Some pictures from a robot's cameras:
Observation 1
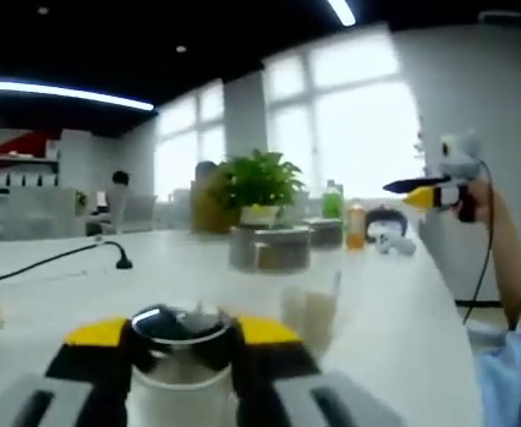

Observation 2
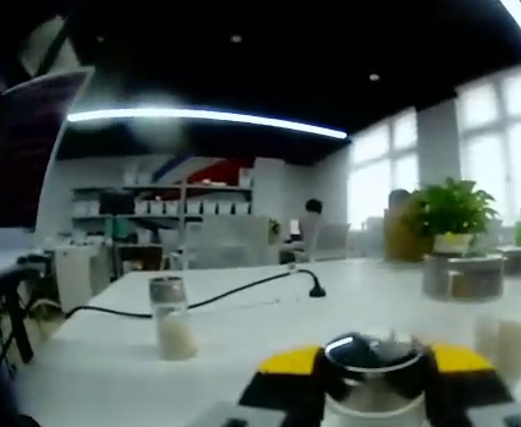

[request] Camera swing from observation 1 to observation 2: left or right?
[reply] left
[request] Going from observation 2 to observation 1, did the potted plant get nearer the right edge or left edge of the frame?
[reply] left edge
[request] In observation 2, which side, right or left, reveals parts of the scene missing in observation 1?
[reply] left
